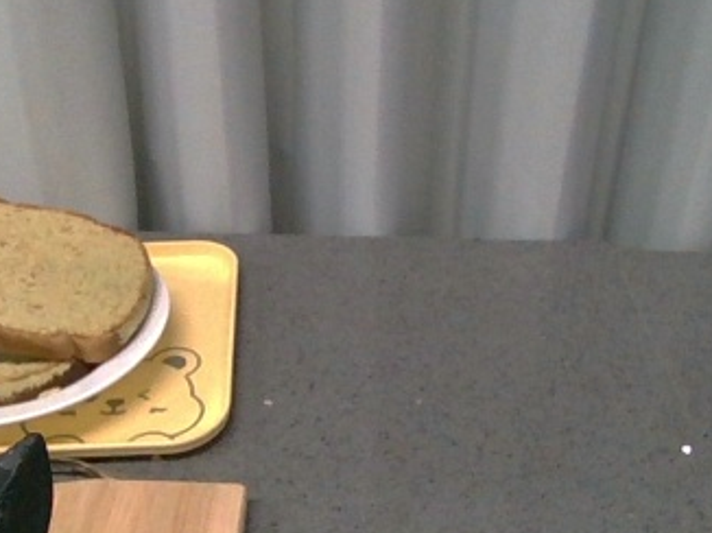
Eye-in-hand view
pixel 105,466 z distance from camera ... 474 mm
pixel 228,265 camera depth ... 657 mm
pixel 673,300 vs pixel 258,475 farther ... pixel 673,300
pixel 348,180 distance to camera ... 714 mm
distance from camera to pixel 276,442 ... 496 mm
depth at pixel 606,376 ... 558 mm
